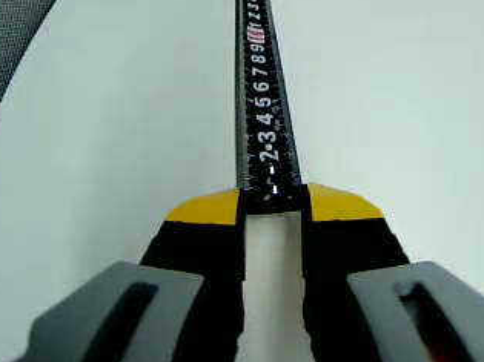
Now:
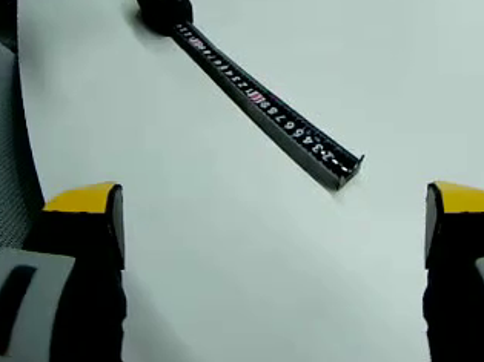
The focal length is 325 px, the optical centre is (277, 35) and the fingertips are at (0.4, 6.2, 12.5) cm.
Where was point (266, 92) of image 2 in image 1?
[271, 36]
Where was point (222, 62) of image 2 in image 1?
out of view
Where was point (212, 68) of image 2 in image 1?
out of view
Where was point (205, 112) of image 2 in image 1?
[200, 32]
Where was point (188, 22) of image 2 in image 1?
out of view
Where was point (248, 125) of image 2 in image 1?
[231, 59]
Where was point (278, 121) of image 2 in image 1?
[252, 75]
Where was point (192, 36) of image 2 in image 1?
out of view
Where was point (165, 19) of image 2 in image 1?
out of view
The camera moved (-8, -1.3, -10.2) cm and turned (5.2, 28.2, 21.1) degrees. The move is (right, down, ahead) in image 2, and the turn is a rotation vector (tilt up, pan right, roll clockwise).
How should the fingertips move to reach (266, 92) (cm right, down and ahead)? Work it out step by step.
Match in image 1: (271, 36)
Lens distortion: small
With the camera's turn undone = (271, 36) rotated by (-5.2, -28.2, -21.1) degrees = (106, 103)
Parallax in x = 106 - 266 = -160 px
Pixels from centre = 106 - 277 = -171 px
Depth = (focal length * move right - pixels from centre * move ahead) / parallax = (325 * (-8) - (-171) * (-10.2)) / (-160) = (-2600 - 1744.2) / (-160) = -4344.2 / (-160) = 27.2 cm
Right of the camera = (x - centre x) * depth / focal length = (266 - 277) * 27.2 / 325 = -0.9 cm
Down from the camera = (y - centre y) * depth / focal length = (92 - 35) * 27.2 / 325 = 4.8 cm
Offset = (right, down, depth) - fingertips = (-0.9, 4.8, 27.2) - (0.4, 6.2, 12.5) = (-1.3, -1.4, 14.7) cm
Is that point where the fingertips would close? no
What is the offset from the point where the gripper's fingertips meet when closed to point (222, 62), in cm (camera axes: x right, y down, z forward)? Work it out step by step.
Match in image 1: out of view, so can't triangulate
Depth by eye: about 30.4 cm
Right of the camera = (x - centre x) * depth / focal length = (222 - 277) * 30.4 / 325 = -5.1 cm
Down from the camera = (y - centre y) * depth / focal length = (62 - 35) * 30.4 / 325 = 2.5 cm
Offset = (right, down, depth) - fingertips = (-5.1, 2.5, 30.4) - (0.4, 6.2, 12.5) = (-5.5, -3.7, 17.9) cm
Is that point where the fingertips would close? no
